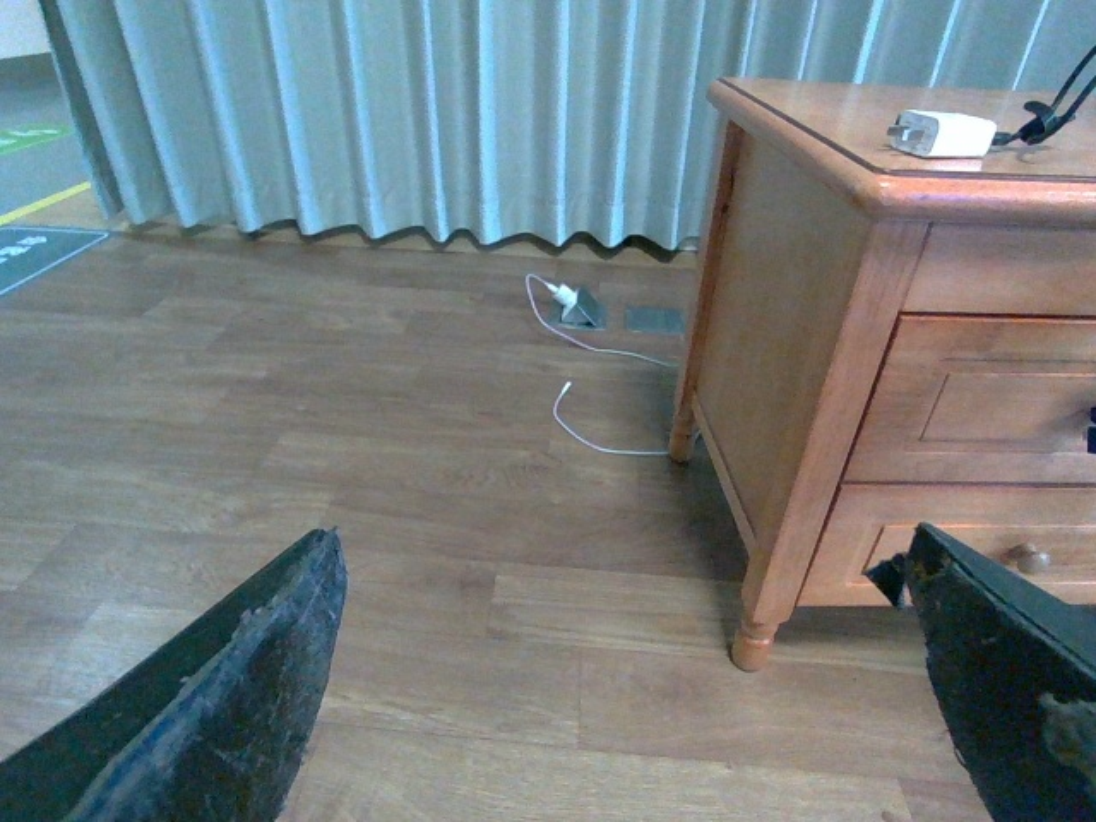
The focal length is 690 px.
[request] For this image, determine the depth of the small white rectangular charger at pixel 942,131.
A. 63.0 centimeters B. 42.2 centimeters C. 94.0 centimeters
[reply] B.
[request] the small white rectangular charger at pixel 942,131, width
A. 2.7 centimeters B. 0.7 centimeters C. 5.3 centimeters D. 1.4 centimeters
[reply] A.
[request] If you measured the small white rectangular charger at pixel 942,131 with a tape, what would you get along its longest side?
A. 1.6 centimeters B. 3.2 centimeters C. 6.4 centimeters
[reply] C.
